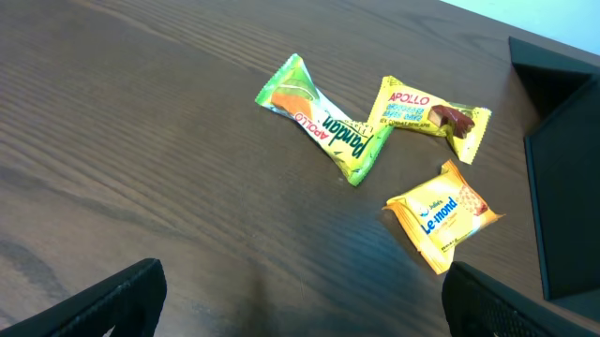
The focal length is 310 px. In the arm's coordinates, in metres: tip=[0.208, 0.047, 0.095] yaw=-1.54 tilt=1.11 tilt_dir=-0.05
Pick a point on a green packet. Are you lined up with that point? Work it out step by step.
Green packet: pixel (351, 139)
Where the gripper would land, going straight down: (270, 332)
Error right in the image ≈ 0.051 m
Error up in the image ≈ 0.133 m
Image right, in the arm's axes = (cos(yaw), sin(yaw)) = (cos(-1.54), sin(-1.54)) = (0.031, -1.000)
Image up, in the arm's axes = (-sin(yaw), cos(yaw)) = (1.000, 0.031)
Move = error right × image right + error up × image up = 0.051 × (0.031, -1.000) + 0.133 × (1.000, 0.031) = (0.135, -0.047) m
New position = tip + move = (0.208, 0.047) + (0.135, -0.047) = (0.343, 0.000) m
Distance to move = √(0.135² + (-0.047)²) = 0.143 m
Lined up (within 0.02 m)? 0.143 ≥ 0.02, so no
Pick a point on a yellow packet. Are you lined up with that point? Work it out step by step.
Yellow packet: pixel (442, 212)
Where the gripper would land, going straight down: (270, 332)
Error right in the image ≈ 0.115 m
Error up in the image ≈ 0.077 m
Image right, in the arm's axes = (cos(yaw), sin(yaw)) = (cos(-1.54), sin(-1.54)) = (0.031, -1.000)
Image up, in the arm's axes = (-sin(yaw), cos(yaw)) = (1.000, 0.031)
Move = error right × image right + error up × image up = 0.115 × (0.031, -1.000) + 0.077 × (1.000, 0.031) = (0.081, -0.113) m
New position = tip + move = (0.208, 0.047) + (0.081, -0.113) = (0.289, -0.066) m
Distance to move = √(0.081² + (-0.113)²) = 0.139 m
Lined up (within 0.02 m)? 0.139 ≥ 0.02, so no
